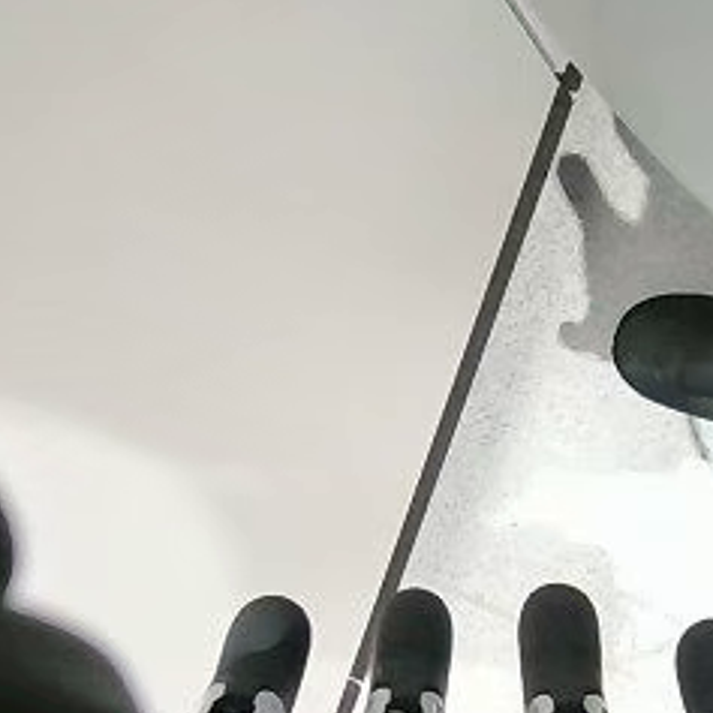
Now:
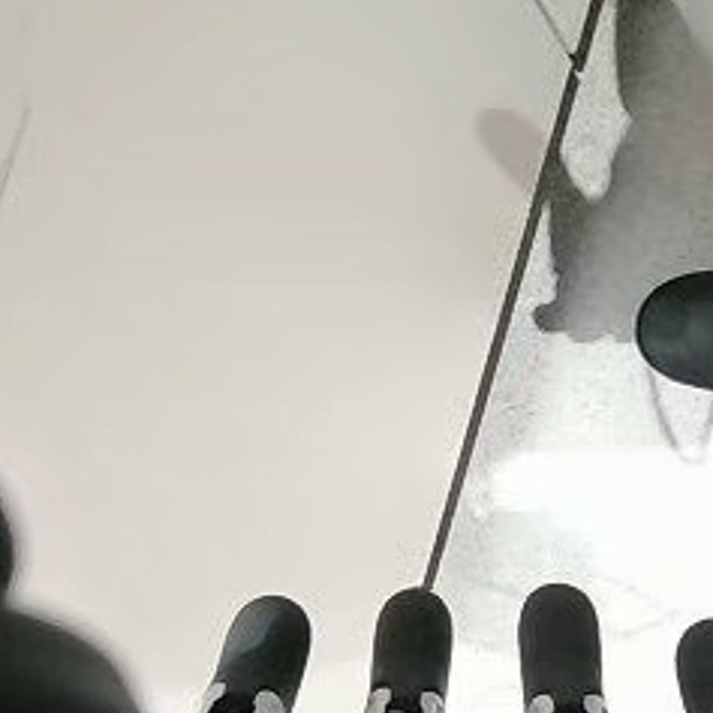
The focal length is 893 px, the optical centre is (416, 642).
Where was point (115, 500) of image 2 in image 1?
[48, 472]
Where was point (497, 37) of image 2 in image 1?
[479, 52]
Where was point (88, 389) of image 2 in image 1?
[22, 361]
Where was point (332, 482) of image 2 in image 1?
[287, 475]
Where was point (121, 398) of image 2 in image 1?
[58, 373]
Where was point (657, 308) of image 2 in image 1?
[631, 329]
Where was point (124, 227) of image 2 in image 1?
[66, 206]
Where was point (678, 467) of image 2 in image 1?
[644, 489]
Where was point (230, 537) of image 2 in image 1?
[173, 519]
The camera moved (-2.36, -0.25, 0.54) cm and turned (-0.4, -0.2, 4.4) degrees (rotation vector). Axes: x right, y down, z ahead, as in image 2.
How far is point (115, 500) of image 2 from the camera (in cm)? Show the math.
Match in image 1: (48, 472)
Lens distortion: small
Without the rotation = (48, 472) rotated by (0.4, 0.2, -4.4) degrees = (39, 494)
Disparity in x = 39 - 115 = -76 px
Pixels from centre = 39 - 416 = -377 px
Depth = (focal length * move right - pixels from centre * move ahead) / disparity = (893 * (-2.36) - (-377) * 0.54) / (-76) = (-2107.48 - (-203.58)) / (-76) = -1903.9 / (-76) = 25.1 cm
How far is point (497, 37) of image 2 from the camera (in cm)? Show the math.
Match in image 1: (479, 52)
Lens distortion: small
Without the rotation = (479, 52) rotated by (0.4, 0.2, -4.4) degrees = (437, 40)
Disparity in x = 437 - 497 = -60 px
Pixels from centre = 437 - 416 = 21 px
Depth = (focal length * move right - pixels from centre * move ahead) / disparity = (893 * (-2.36) - 21 * 0.54) / (-60) = (-2107.48 - 11.34) / (-60) = -2118.82 / (-60) = 35.3 cm
